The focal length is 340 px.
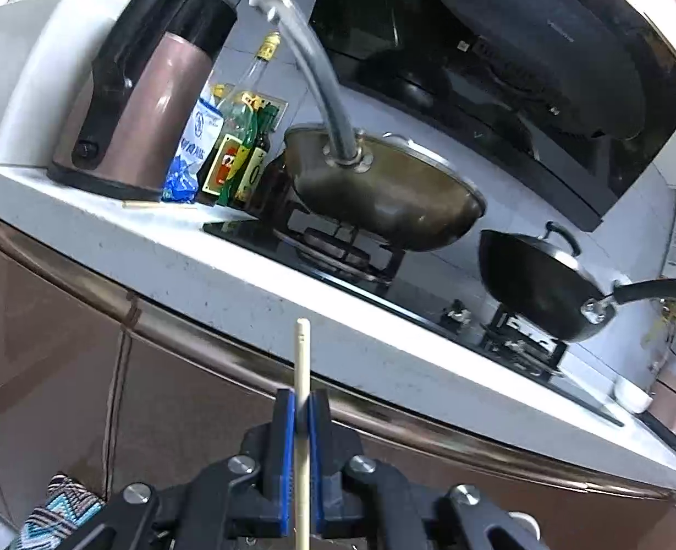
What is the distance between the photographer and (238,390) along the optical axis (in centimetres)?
24.0

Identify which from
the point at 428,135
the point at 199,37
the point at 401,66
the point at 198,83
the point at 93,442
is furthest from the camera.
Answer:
the point at 428,135

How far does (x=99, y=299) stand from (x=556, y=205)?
97.0 centimetres

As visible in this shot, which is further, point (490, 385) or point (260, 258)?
point (260, 258)

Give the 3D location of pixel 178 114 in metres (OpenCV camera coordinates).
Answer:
(-0.167, -0.180, 0.310)

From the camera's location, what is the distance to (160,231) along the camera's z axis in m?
0.236

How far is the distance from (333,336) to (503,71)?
64.5 cm

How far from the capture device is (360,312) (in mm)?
270

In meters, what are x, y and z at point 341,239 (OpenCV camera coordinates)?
(0.006, -0.058, 0.553)

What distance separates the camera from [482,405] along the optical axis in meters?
0.242

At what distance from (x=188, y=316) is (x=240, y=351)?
46 mm

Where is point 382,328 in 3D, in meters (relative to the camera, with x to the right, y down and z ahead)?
(0.034, 0.040, 0.254)

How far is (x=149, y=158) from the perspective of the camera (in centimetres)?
30.0

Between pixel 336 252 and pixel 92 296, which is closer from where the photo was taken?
pixel 92 296

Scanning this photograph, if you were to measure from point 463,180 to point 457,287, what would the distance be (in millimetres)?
495

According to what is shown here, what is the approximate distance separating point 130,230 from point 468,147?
769 millimetres

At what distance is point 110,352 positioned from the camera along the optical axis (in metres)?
0.233

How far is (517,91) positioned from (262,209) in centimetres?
63.3

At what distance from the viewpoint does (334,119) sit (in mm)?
313

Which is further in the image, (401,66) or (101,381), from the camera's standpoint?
(401,66)

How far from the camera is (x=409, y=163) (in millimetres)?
370

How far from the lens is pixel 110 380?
0.780 feet

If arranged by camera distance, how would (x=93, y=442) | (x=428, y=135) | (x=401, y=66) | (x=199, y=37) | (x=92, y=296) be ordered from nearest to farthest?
(x=92, y=296) → (x=93, y=442) → (x=199, y=37) → (x=401, y=66) → (x=428, y=135)
